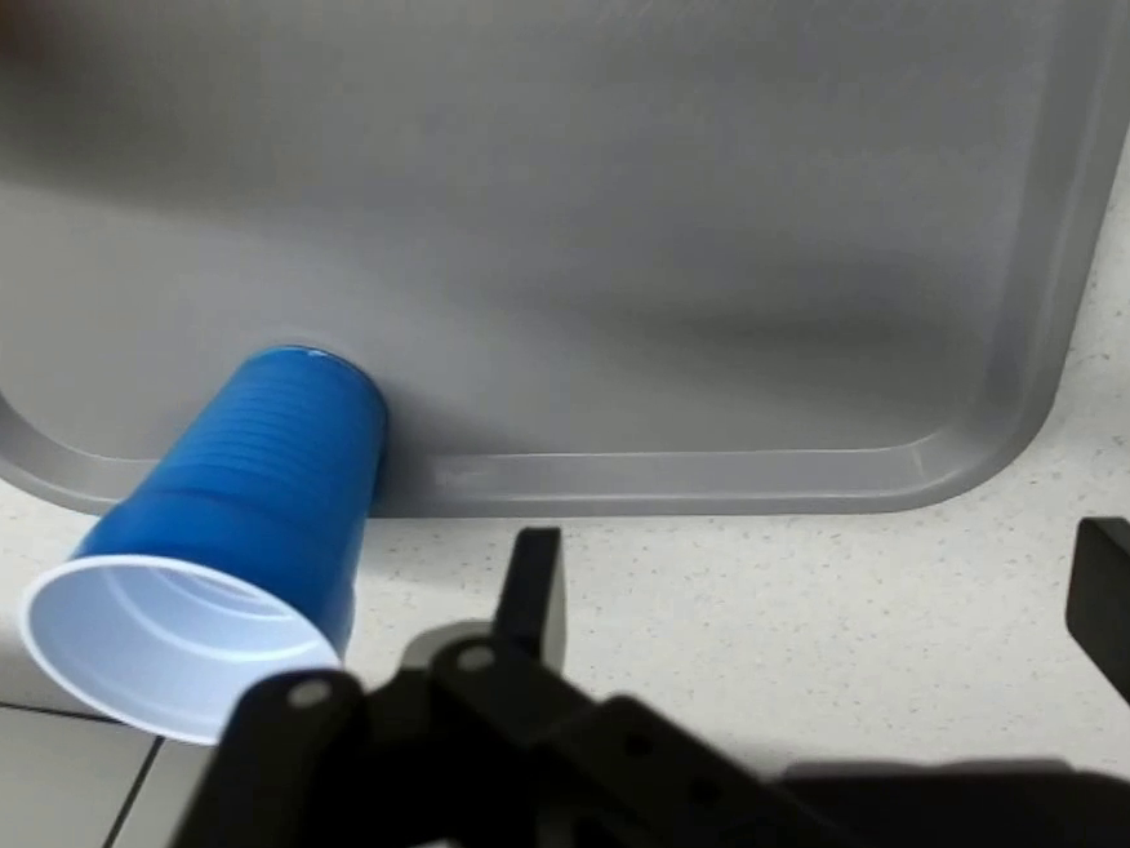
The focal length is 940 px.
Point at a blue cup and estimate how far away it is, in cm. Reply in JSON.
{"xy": [194, 604], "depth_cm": 31.8}
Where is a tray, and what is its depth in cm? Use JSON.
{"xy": [680, 234], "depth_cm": 30.7}
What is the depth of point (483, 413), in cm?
36.2
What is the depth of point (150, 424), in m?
0.376
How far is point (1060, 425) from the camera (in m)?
0.352
